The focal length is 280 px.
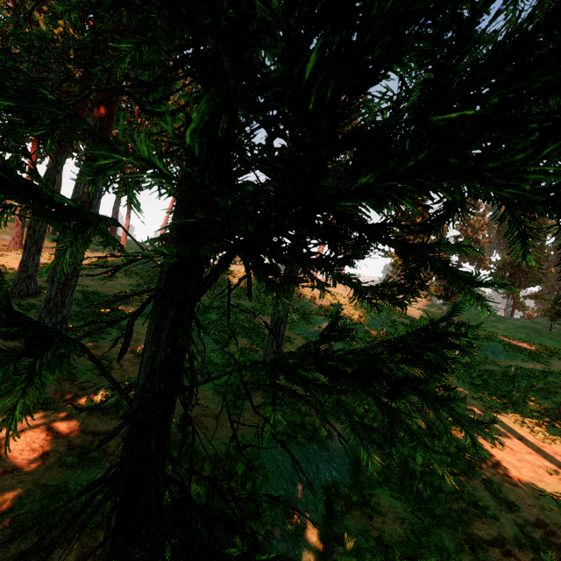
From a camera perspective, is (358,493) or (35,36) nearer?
(358,493)

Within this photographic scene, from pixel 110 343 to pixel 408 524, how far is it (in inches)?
450

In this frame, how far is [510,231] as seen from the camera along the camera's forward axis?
1.45 m

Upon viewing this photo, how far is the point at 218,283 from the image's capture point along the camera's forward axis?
27.7 m

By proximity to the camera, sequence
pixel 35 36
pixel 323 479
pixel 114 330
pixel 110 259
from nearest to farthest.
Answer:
1. pixel 323 479
2. pixel 114 330
3. pixel 35 36
4. pixel 110 259

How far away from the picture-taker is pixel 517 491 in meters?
8.57

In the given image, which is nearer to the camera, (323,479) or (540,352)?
(323,479)

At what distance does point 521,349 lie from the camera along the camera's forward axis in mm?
24734

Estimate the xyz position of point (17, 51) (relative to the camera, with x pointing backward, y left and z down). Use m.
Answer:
(-21.97, 20.63, -17.95)

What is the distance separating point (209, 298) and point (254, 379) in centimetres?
1066

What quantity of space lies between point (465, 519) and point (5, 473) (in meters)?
9.91

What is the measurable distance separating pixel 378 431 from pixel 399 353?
0.92 meters

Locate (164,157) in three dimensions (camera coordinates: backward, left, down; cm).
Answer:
(-74, 31, -33)

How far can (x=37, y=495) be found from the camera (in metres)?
4.84

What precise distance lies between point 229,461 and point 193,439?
17.1 ft

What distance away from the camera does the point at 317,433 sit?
7.74m

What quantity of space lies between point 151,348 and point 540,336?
4153 cm

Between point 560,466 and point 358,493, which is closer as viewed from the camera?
point 358,493

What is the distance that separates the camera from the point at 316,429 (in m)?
8.05

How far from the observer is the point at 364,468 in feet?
26.6

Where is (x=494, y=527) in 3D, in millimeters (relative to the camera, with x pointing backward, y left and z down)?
(-6887, -5262, 6058)

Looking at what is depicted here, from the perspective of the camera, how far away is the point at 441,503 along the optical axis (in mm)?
7227

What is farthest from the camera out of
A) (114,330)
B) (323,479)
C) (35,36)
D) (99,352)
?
(35,36)
